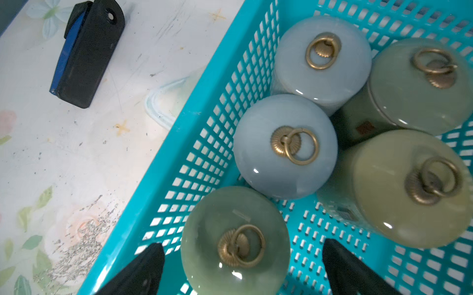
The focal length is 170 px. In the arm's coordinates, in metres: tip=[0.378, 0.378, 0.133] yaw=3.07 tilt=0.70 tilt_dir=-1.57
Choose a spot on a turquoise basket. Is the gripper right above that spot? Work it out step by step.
Turquoise basket: at (193, 167)
Spot straight below the gripper: (239, 239)
Offset right in the image: about -0.041 m
Offset up in the image: about 0.047 m
Image right, in the arm's axes = (cos(yaw), sin(yaw)) = (cos(3.07), sin(3.07)) = (-0.997, 0.072)
Image up, in the arm's axes = (-sin(yaw), cos(yaw)) = (-0.072, -0.997)
Move = offset right * image right + offset up * image up = -0.041 * (-0.997, 0.072) + 0.047 * (-0.072, -0.997) = (0.037, -0.050) m
Target = tip + move = (0.378, 0.378) + (0.037, -0.050) = (0.415, 0.328) m
Length of the move = sqrt(0.037^2 + (-0.050)^2) = 0.062 m
Lined up (within 0.02 m)? 0.062 >= 0.02, so no
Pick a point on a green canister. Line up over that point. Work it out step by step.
Green canister: at (398, 187)
Spot straight below the gripper: (239, 239)
Offset right in the image: about 0.108 m
Offset up in the image: about 0.031 m
Image right, in the arm's axes = (cos(yaw), sin(yaw)) = (cos(3.07), sin(3.07)) = (-0.997, 0.072)
Image up, in the arm's axes = (-sin(yaw), cos(yaw)) = (-0.072, -0.997)
Move = offset right * image right + offset up * image up = 0.108 * (-0.997, 0.072) + 0.031 * (-0.072, -0.997) = (-0.110, -0.023) m
Target = tip + move = (0.378, 0.378) + (-0.110, -0.023) = (0.268, 0.355) m
Length of the move = sqrt((-0.110)^2 + (-0.023)^2) = 0.112 m
Lined up before the move (within 0.02 m)? 0.112 >= 0.02, so no
